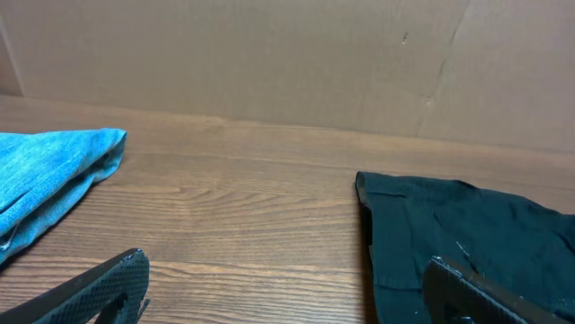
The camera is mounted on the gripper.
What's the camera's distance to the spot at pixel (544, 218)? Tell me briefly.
Maybe 38.0 centimeters.
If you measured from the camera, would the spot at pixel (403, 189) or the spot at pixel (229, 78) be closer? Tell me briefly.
Pretty sure it's the spot at pixel (403, 189).
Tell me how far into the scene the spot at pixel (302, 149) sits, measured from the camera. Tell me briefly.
53.0 centimeters.
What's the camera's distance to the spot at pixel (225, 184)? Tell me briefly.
40.7 centimeters or so.
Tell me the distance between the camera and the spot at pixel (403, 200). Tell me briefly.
Maybe 37.7 centimeters.
